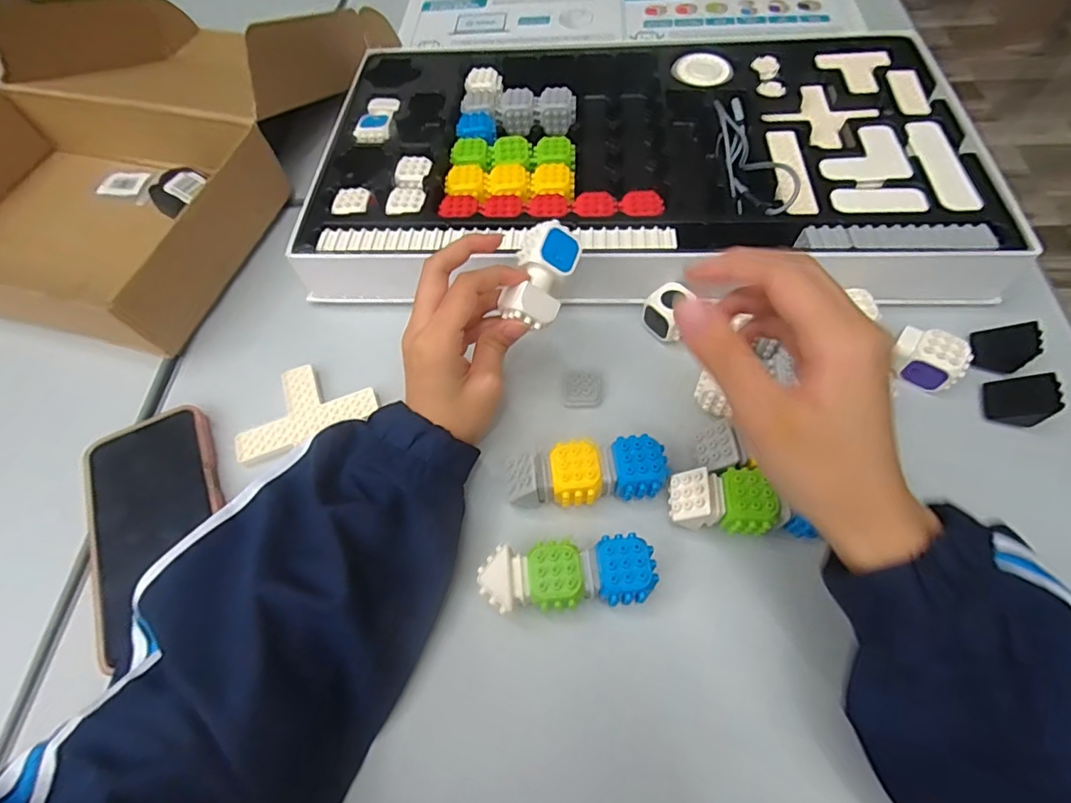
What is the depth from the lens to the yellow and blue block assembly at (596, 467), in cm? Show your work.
Opposite edges: (506, 480), (668, 462)
True size parallel to the image plane ≈ 10.6 cm
Apparent size = sqrt((668 - 506)^2 + (480 - 462)^2) = 163 px
Focal length ≈ 530 px
Distance = focal length * true size / apparent size = 530 * 10.6 / 163 = 34.5 cm
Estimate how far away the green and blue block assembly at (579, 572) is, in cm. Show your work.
Opposite edges: (477, 582), (656, 567)
True size parallel to the image plane ≈ 10.7 cm
Apparent size = sqrt((656 - 477)^2 + (582 - 567)^2) = 180 px
Distance = focal length * true size / apparent size = 530 * 10.7 / 180 = 31.5 cm
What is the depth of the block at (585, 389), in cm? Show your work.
Opposite edges: (562, 389), (604, 389)
True size parallel to the image plane ≈ 3.0 cm
Apparent size = 604 - 562 = 42 px
Distance = focal length * true size / apparent size = 530 * 3.0 / 42 = 37.9 cm
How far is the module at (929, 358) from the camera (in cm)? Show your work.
Opposite edges: (893, 358), (972, 358)
True size parallel to the image plane ≈ 5.6 cm
Apparent size = 972 - 893 = 79 px
Distance = focal length * true size / apparent size = 530 * 5.6 / 79 = 37.6 cm
